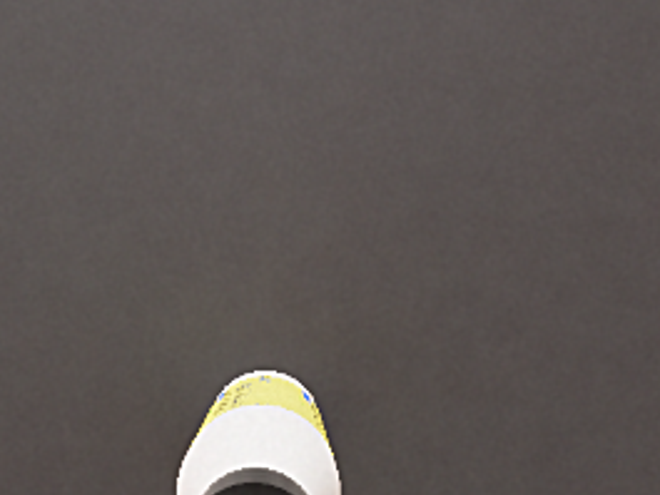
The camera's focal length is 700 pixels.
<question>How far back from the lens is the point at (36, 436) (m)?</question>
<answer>0.272 m.</answer>
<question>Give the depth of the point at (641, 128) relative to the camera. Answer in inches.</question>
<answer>11.7 in.</answer>
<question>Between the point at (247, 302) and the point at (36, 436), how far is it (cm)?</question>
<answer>10.3 cm.</answer>
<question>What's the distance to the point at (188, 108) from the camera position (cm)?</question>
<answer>28.4 cm.</answer>
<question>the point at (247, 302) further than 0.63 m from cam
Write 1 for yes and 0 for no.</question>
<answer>0</answer>
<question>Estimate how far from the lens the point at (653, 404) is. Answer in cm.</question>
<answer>29.2 cm.</answer>
